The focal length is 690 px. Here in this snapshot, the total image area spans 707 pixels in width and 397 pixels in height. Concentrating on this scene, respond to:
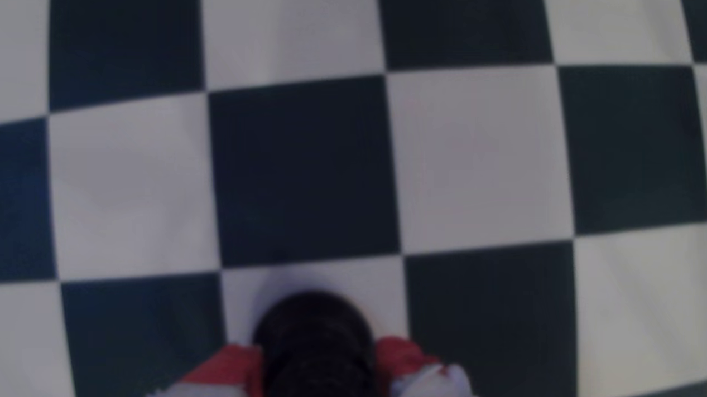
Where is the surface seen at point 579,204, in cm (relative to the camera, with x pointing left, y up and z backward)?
(-4.8, -0.1, -13.8)

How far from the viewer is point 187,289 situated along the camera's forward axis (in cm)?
13.7

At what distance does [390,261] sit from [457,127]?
3.0 centimetres

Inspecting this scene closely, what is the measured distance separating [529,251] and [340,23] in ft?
0.200

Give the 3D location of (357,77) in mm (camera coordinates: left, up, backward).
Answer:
(-1, 25, -138)

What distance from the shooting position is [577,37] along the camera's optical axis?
0.456 feet

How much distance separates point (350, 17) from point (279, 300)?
0.197ft

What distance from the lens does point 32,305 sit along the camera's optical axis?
0.448 feet

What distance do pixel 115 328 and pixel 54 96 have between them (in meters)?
0.053

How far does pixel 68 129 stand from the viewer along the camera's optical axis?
0.452 feet

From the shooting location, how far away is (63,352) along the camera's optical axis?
0.136 meters

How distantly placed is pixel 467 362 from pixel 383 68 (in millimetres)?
63

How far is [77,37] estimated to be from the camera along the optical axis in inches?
5.43

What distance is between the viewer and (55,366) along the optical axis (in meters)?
0.136

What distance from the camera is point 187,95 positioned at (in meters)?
0.138

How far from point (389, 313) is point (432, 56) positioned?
5.3 centimetres

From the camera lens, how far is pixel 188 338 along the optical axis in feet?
0.449

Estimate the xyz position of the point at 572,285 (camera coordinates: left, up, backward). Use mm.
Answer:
(-46, -18, -138)
